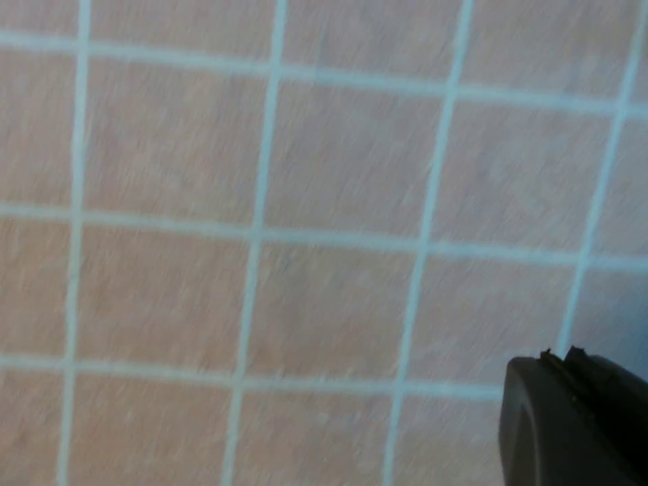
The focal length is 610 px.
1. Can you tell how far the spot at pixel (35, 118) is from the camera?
I'd estimate 16.4 cm.
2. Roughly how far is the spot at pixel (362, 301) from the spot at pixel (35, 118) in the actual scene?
Around 10.4 cm, point to point.
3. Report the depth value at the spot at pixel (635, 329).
The spot at pixel (635, 329) sits about 19.0 cm away.
